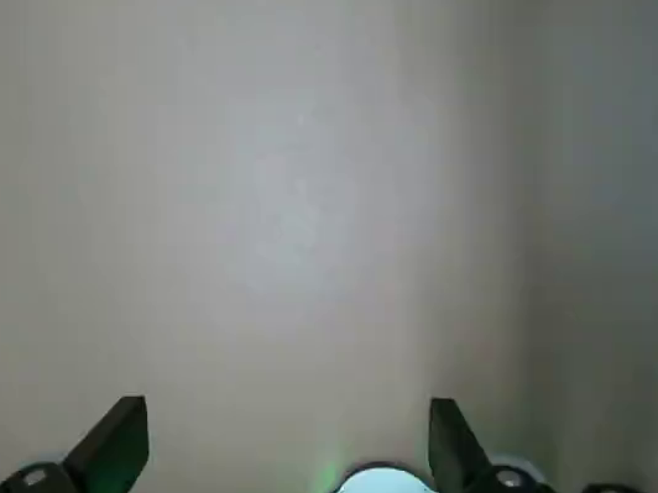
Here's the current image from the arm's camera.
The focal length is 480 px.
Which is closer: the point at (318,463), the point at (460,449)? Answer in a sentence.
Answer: I'd say the point at (460,449).
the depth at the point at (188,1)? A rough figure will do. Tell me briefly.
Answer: Maybe 0.51 m.
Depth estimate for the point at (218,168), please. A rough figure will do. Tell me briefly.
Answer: Close to 0.57 m.
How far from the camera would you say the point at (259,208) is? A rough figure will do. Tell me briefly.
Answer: 0.58 m.
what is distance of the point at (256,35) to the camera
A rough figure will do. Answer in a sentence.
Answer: I'd say 0.51 m.
